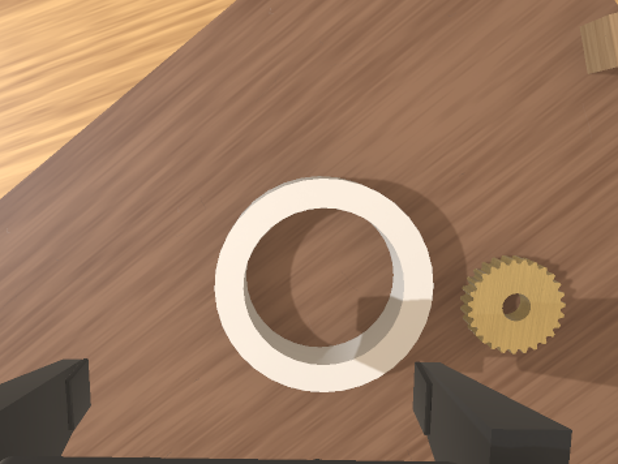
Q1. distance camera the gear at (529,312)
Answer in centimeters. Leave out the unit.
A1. 27.9

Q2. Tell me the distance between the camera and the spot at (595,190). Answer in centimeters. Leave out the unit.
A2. 28.4

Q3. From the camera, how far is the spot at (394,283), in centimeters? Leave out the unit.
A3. 28.1

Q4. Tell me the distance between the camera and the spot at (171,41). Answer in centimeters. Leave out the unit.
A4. 26.1

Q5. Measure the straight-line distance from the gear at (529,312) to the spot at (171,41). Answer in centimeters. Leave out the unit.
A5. 22.3

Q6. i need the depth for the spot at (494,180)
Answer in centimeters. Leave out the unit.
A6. 28.0

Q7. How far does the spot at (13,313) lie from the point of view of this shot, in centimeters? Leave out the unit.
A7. 27.6

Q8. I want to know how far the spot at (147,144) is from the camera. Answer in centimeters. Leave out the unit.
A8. 26.7

